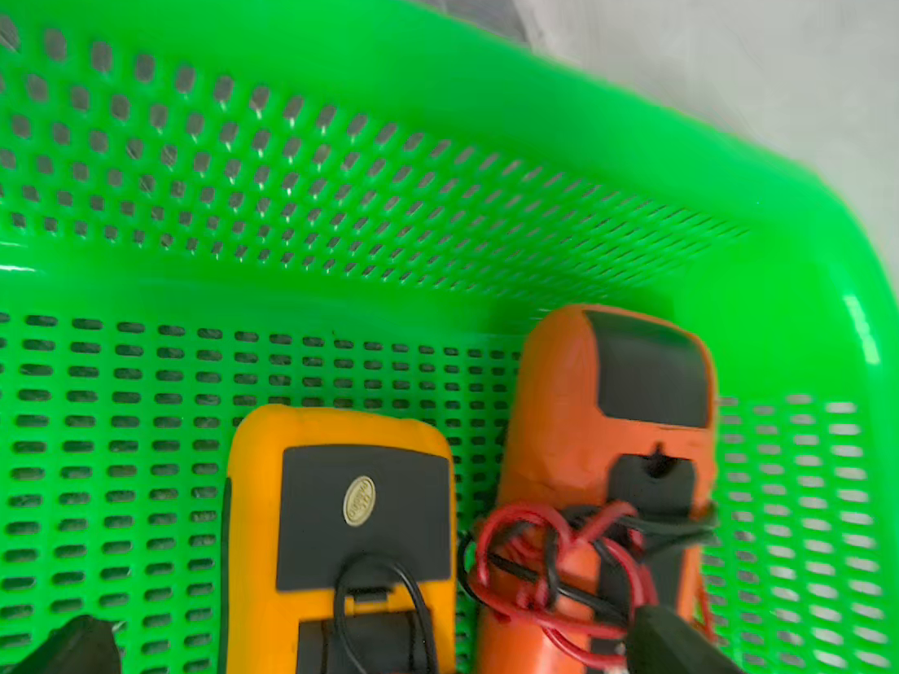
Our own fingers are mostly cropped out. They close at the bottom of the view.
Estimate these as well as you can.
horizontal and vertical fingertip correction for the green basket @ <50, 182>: Left 75 millimeters; up 61 millimeters
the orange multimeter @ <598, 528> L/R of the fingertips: Right
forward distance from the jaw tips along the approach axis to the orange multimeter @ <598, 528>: 56 millimeters
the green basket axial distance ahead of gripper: 67 millimeters
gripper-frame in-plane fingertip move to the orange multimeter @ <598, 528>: Right 65 millimeters; down 29 millimeters
